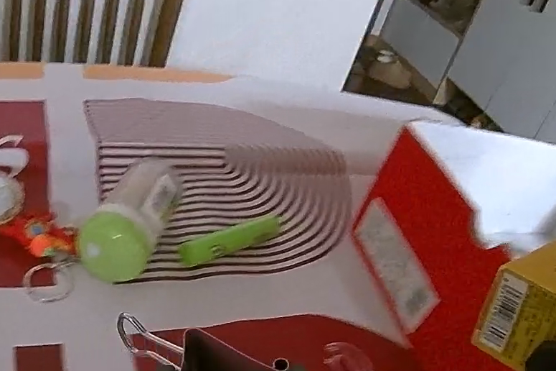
the red-sided box near (457, 200) distance from lens: 0.318 meters
depth reading for the yellow box near (549, 294): 0.146 meters
the green-lidded jar width estimate: 0.041 meters
